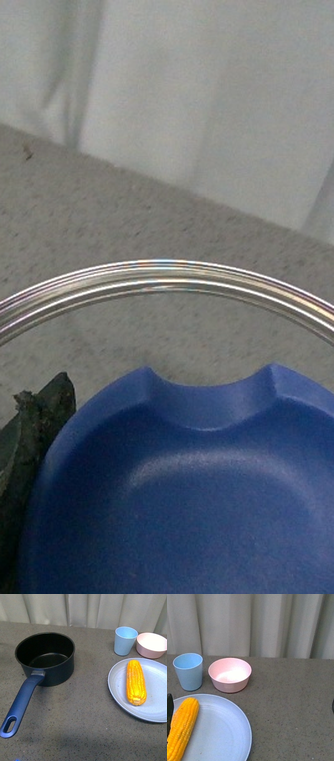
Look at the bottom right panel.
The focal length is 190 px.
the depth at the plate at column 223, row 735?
Approx. 40.0 cm
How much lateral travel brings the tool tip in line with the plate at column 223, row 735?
2.9 cm to the left
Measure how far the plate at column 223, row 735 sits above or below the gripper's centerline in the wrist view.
27.5 cm down
